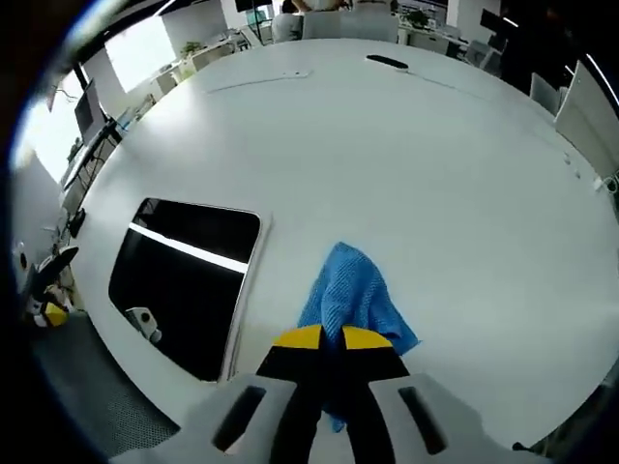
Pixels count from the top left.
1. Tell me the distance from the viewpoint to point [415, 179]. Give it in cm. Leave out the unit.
18.9
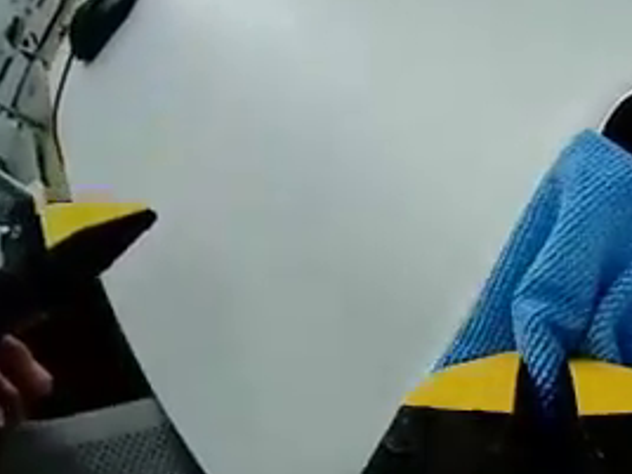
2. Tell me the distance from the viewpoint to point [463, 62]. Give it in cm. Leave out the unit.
16.9
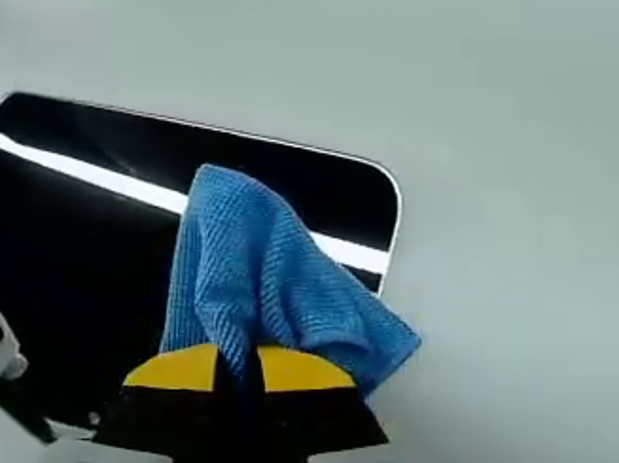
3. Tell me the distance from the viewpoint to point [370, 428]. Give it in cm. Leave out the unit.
7.8
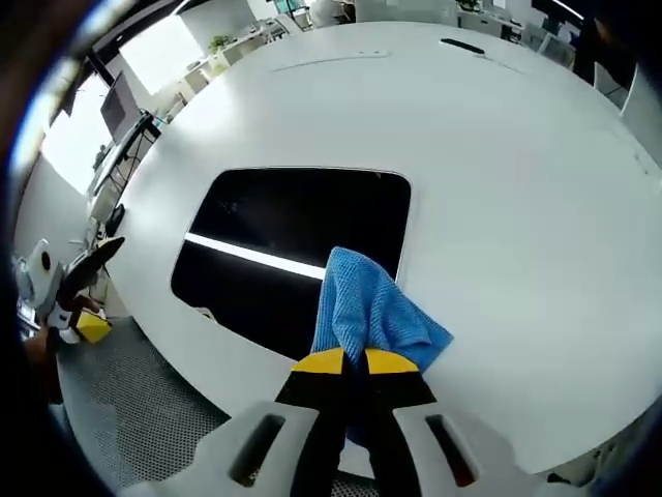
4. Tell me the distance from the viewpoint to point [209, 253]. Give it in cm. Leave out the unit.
18.9
